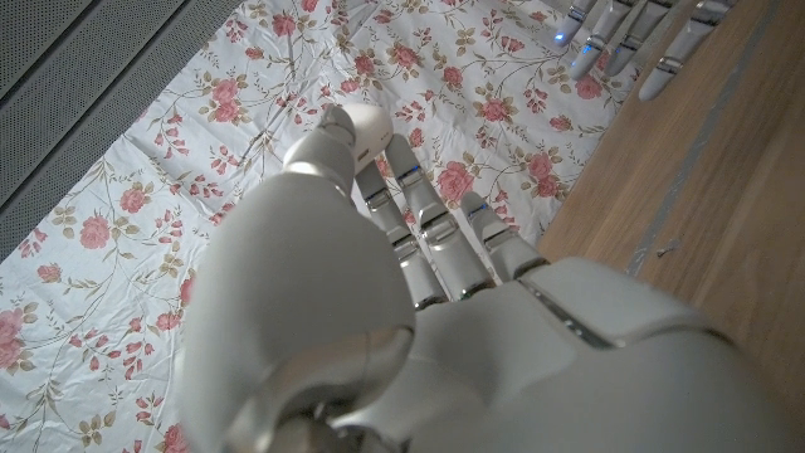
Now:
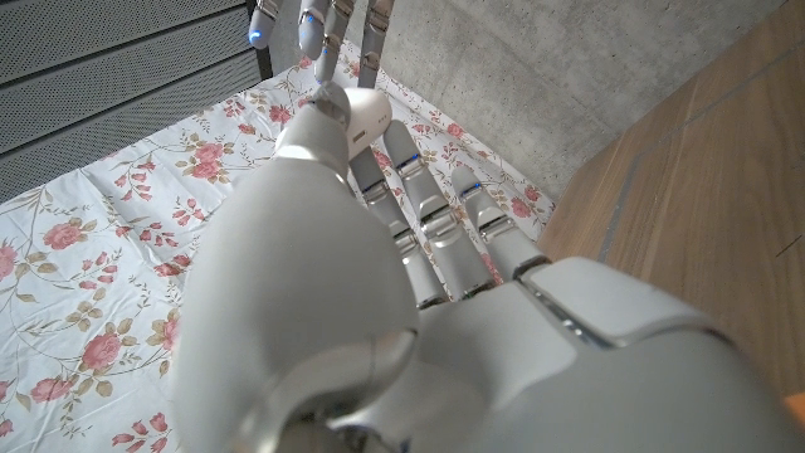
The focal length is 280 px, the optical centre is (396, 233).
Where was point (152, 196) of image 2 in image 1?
[189, 150]
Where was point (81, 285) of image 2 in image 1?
[160, 240]
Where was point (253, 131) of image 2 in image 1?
[261, 54]
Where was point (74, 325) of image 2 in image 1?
[167, 273]
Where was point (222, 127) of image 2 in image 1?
[230, 58]
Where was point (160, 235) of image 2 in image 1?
[206, 187]
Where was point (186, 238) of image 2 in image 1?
[228, 186]
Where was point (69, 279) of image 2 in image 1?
[151, 237]
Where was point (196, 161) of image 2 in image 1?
[216, 104]
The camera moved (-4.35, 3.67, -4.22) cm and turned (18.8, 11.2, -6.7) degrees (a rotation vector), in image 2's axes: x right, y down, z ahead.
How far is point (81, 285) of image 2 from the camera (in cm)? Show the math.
Same point in image 1: (160, 240)
Lens distortion: small
With the camera's turn undone = (160, 240) rotated by (-18.8, -11.2, 6.7) degrees = (23, 309)
Disparity in x = 23 − 81 = -58 px
Pixels from centre = 23 − 396 = -373 px
Depth = (focal length × move right − pixels from centre × move ahead) ÷ disparity = (280 × (-4.35) − (-373) × (-4.22)) ÷ (-58) = (-1218 − 1574.06) ÷ (-58) = -2792.06 ÷ (-58) = 48.1 cm
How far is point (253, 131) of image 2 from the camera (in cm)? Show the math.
Same point in image 1: (261, 54)
Lens distortion: small, but non-square pixels can throw off triangulation
Depth by eye ≈ 72.4 cm
